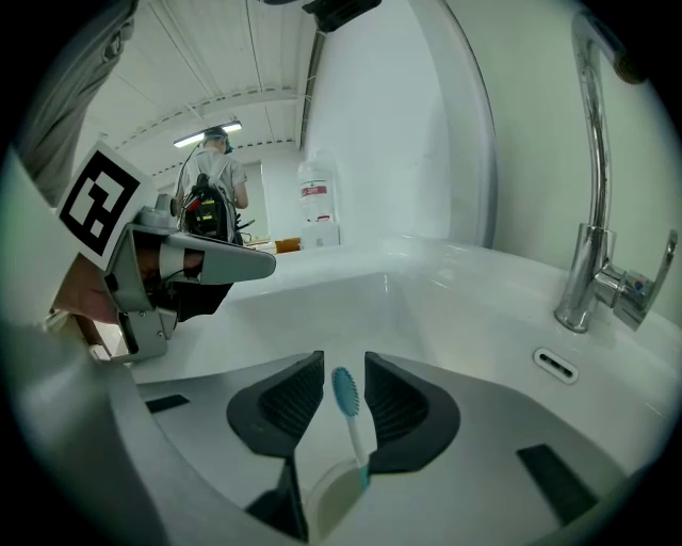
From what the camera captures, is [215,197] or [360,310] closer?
[360,310]

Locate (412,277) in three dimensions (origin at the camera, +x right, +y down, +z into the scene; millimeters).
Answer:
(119, 6, 268)

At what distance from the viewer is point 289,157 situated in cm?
343.0

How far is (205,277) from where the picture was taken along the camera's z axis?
0.104m

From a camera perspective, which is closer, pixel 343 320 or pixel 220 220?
pixel 343 320

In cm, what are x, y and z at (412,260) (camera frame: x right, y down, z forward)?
(16.1, -3.2, 36.3)

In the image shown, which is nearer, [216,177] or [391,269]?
[391,269]

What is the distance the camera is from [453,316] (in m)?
0.193

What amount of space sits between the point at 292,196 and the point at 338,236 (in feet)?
10.903

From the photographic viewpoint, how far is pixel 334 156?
1.019 meters

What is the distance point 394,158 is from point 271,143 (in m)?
4.518

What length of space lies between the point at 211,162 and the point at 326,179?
0.797 metres

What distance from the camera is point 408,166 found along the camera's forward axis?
36.9 centimetres

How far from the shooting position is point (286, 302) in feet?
0.842

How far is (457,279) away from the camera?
235 mm

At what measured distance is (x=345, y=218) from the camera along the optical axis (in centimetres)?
101.5

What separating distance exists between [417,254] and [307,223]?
108.6 cm
